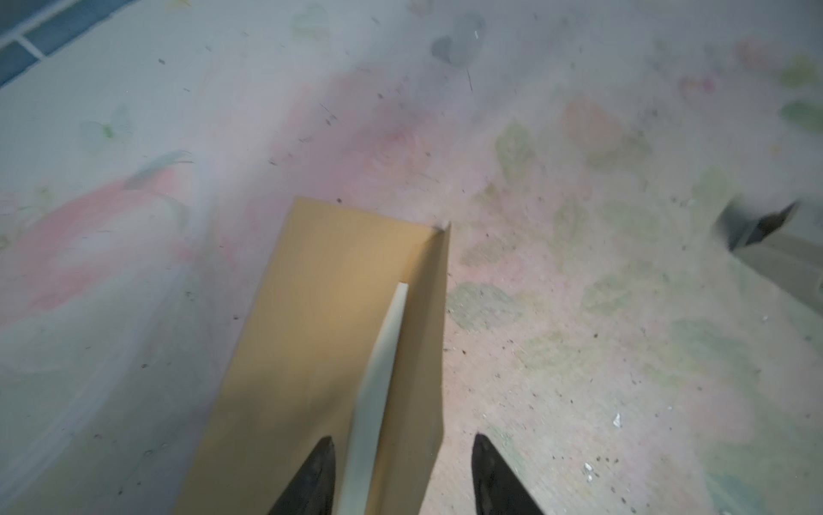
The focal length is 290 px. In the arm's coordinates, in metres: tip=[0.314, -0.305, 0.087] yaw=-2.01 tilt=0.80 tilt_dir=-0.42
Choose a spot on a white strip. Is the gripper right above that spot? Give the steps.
White strip: at (367, 419)
Where the gripper would land: (400, 422)
Offset right in the image ≈ -0.019 m
Offset up in the image ≈ 0.002 m
Image right, in the arm's axes = (cos(yaw), sin(yaw)) = (cos(-2.01), sin(-2.01)) = (-0.425, -0.905)
Image up, in the arm's axes = (-sin(yaw), cos(yaw)) = (0.905, -0.425)
Move = offset right × image right + offset up × image up = -0.019 × (-0.425, -0.905) + 0.002 × (0.905, -0.425) = (0.010, 0.016) m
Target = tip + move = (0.314, -0.305) + (0.010, 0.016) = (0.324, -0.289) m
Length of the move = √(0.010² + 0.016²) = 0.019 m
Lined up (within 0.02 m)? 0.019 < 0.02, so yes
